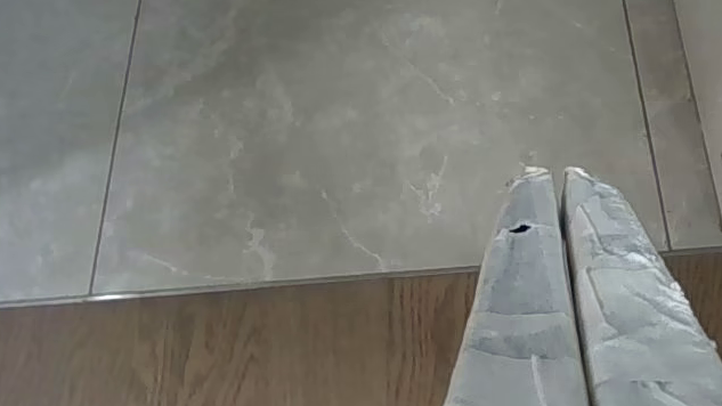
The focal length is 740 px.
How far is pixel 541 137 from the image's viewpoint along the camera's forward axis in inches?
32.21

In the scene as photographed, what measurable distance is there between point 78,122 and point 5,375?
297mm

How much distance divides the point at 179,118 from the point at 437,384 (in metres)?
0.437

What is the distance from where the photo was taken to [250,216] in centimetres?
83.6

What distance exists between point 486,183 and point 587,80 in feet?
0.589

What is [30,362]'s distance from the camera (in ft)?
2.634

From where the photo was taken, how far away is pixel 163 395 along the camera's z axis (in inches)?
29.93

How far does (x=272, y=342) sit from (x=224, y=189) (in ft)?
0.620

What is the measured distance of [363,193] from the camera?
0.824 metres

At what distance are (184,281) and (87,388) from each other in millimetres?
136

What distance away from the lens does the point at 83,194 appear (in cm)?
88.5

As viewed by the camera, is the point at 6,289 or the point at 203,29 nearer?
the point at 6,289

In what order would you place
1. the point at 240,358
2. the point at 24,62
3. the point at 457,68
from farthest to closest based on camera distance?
the point at 24,62 > the point at 457,68 > the point at 240,358

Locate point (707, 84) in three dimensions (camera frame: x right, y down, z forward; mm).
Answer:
(367, -127, 746)

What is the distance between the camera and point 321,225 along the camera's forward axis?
0.815 metres

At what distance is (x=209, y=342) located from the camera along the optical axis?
777 mm

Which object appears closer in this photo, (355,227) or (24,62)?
(355,227)

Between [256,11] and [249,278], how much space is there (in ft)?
1.174

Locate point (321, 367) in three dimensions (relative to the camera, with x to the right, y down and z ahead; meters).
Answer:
(-0.037, 0.163, 0.743)

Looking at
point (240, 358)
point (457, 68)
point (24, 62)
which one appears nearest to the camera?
point (240, 358)

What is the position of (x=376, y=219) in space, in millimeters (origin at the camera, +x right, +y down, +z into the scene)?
(20, 19, 807)

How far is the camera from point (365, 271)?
78.1 centimetres

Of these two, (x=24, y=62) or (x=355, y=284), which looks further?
(x=24, y=62)
